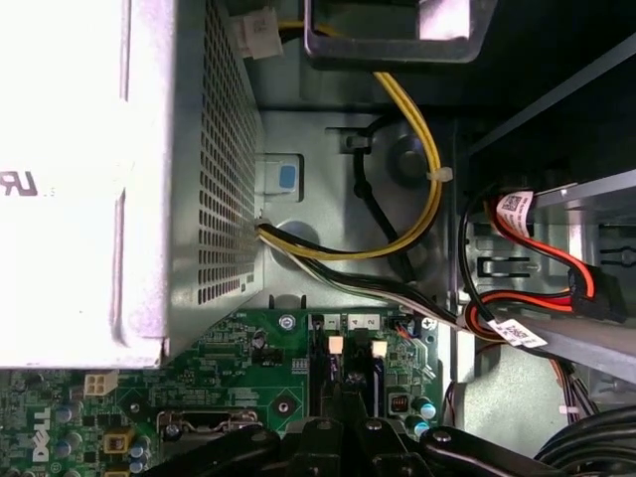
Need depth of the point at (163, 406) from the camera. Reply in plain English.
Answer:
Roughly 7.8 inches.
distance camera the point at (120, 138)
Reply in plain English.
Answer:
Approximately 2.5 inches.
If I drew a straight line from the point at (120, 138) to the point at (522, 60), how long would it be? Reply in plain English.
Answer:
Roughly 5.9 inches in a straight line.
